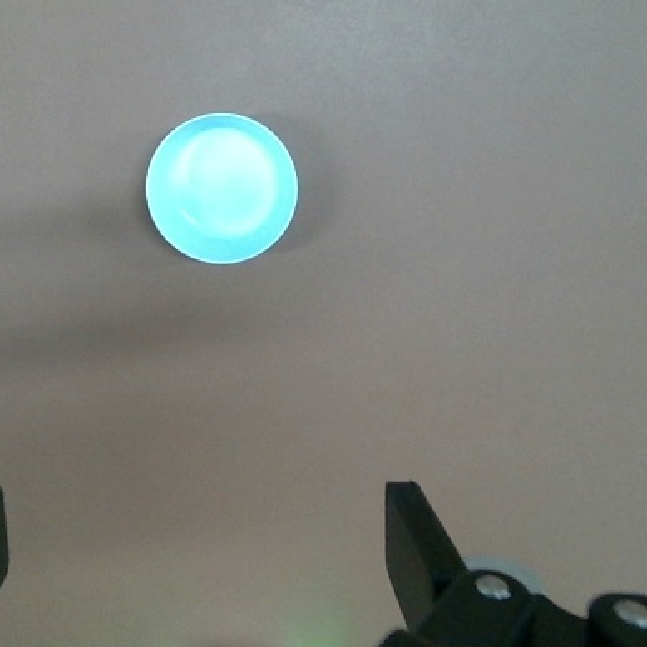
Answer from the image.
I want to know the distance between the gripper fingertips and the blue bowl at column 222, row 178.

16.0 inches

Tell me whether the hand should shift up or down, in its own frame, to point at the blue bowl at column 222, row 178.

up

